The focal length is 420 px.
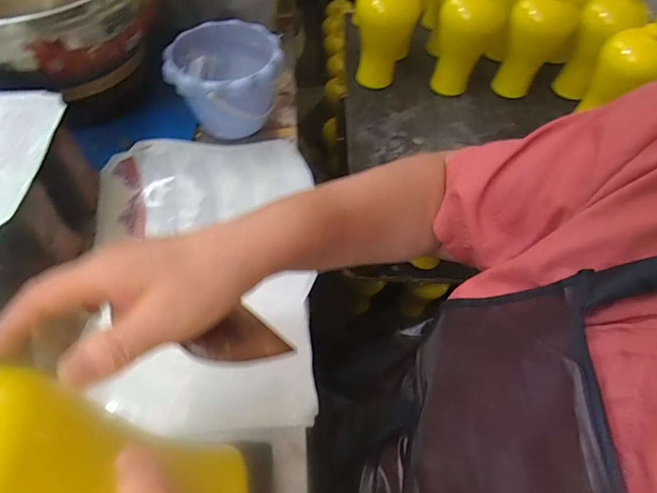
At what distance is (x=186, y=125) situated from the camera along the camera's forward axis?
665mm

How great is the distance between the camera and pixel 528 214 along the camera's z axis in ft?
0.93

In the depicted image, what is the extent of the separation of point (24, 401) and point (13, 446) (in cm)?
2.1

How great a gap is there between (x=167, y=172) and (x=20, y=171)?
0.621 ft

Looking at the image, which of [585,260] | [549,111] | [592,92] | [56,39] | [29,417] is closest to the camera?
[29,417]

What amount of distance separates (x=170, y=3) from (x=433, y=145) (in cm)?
53.4

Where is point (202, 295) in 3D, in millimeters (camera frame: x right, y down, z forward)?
(-67, 26, 217)

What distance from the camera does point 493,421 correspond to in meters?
0.24

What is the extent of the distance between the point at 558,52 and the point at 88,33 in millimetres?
784

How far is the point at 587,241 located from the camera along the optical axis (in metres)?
0.23

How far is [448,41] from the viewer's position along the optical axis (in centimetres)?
80.9

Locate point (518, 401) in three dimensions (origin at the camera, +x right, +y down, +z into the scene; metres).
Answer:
(0.103, 0.085, 0.230)

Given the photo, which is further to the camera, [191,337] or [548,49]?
[548,49]

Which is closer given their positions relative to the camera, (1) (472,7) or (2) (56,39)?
(2) (56,39)

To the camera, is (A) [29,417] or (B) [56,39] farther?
(B) [56,39]

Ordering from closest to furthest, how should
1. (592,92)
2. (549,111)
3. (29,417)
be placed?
(29,417) < (592,92) < (549,111)

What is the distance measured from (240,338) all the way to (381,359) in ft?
0.87

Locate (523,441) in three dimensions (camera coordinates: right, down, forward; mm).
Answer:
(103, 103, 224)

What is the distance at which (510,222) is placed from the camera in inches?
11.72

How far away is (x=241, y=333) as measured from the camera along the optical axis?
0.24 m

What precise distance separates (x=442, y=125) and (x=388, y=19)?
0.21 m

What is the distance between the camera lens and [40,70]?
0.49 meters

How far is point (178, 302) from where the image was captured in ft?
0.69
